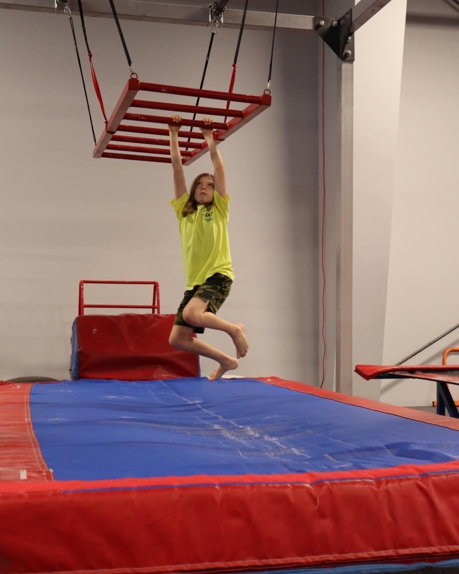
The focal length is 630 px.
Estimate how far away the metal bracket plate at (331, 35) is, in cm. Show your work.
Opposite edges: (350, 8), (350, 62)
Physical size ~ 35.5 cm
Size in pixels = 62 - 8 = 54 px
Depth = focal length * physical size / size in pixels = 630 * 35.5 / 54 = 414.2 cm
